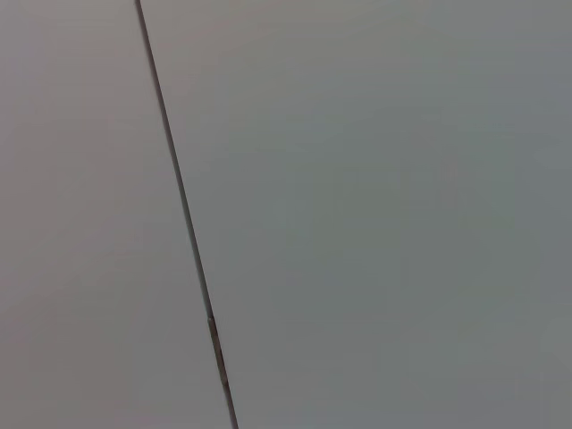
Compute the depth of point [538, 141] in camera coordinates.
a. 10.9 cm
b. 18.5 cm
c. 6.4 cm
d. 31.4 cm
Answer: d
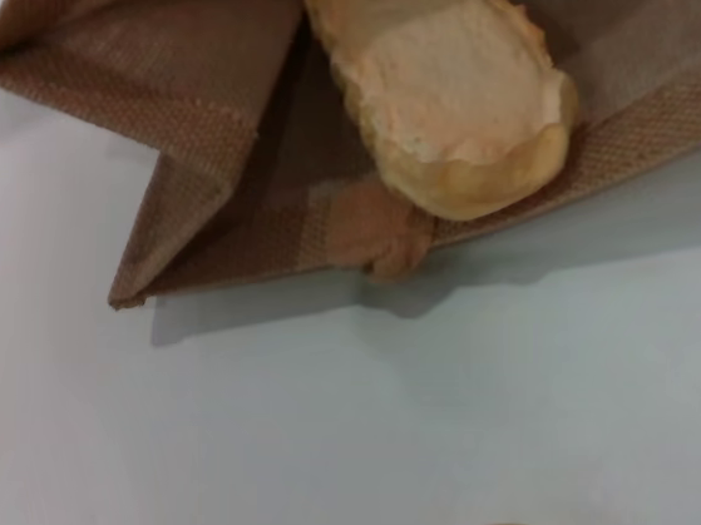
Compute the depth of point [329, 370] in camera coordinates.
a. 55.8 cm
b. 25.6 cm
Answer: b
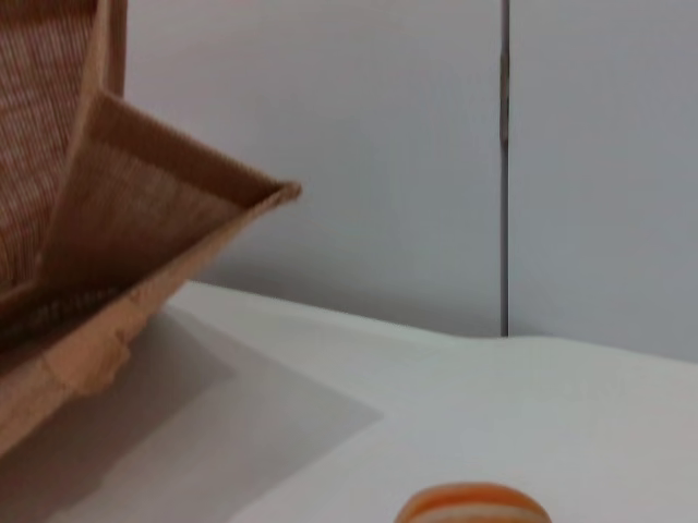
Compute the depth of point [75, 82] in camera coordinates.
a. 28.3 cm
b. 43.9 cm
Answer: a
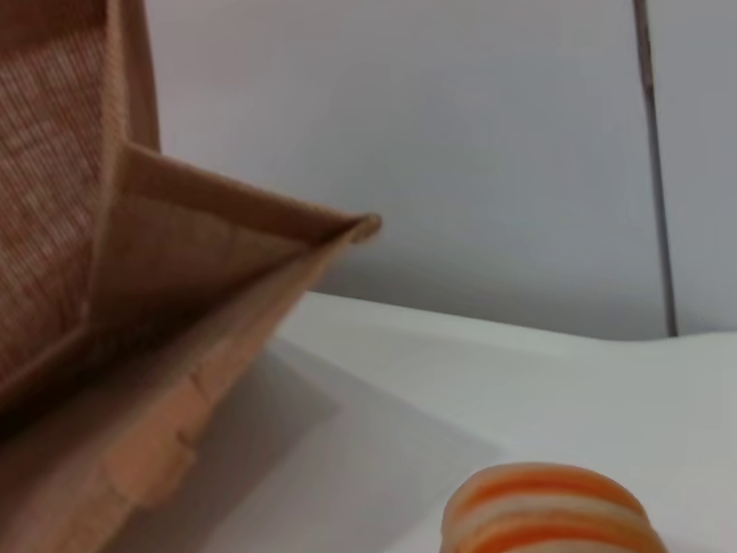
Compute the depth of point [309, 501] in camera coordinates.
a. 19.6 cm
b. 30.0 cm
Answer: b
